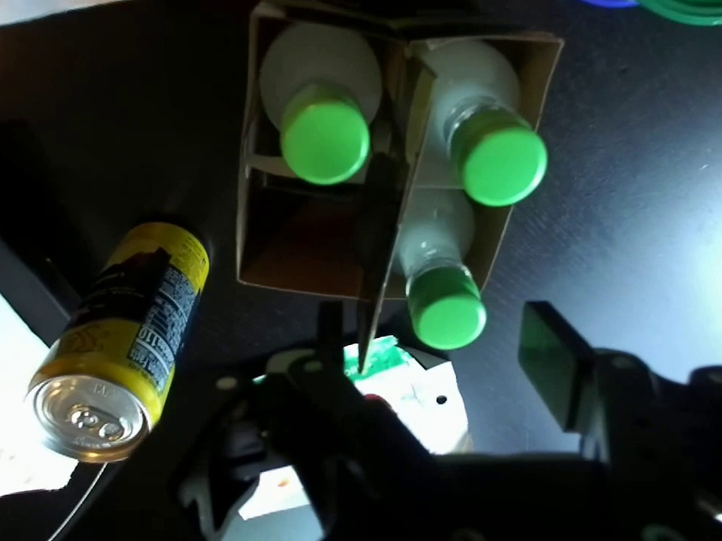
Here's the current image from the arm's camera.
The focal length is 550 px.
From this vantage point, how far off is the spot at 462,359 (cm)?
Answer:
around 42 centimetres
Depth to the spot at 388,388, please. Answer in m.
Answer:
around 0.42 metres
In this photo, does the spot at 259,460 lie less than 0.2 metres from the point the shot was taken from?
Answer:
yep
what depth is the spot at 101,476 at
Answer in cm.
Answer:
around 47 centimetres
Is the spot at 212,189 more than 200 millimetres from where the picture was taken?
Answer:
yep
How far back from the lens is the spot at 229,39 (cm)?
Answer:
around 30 centimetres
